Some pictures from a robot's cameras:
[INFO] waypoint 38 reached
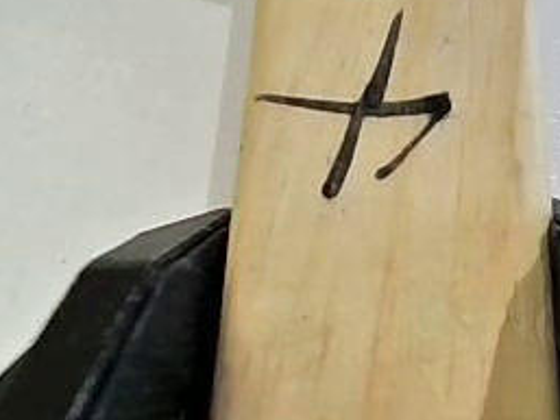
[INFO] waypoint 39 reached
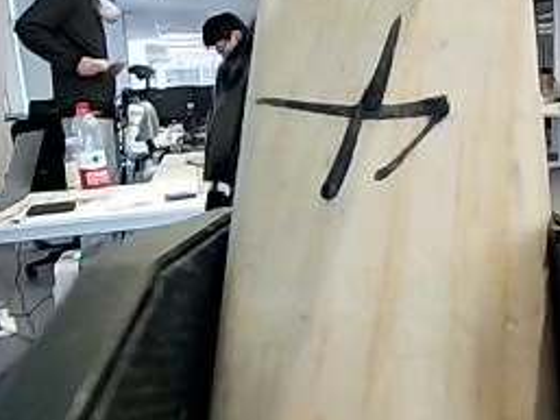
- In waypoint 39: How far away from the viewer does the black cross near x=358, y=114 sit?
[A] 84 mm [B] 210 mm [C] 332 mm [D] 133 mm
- [A]
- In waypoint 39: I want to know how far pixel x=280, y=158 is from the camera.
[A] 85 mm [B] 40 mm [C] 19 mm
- [A]
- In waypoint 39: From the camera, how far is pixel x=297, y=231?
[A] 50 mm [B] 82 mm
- [B]
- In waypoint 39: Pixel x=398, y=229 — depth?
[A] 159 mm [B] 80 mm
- [B]
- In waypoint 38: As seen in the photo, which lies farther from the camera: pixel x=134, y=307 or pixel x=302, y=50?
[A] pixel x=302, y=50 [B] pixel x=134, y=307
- [A]
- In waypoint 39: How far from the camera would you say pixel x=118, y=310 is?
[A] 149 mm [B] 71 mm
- [B]
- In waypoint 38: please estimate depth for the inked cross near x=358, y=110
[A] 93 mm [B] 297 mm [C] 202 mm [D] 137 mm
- [A]
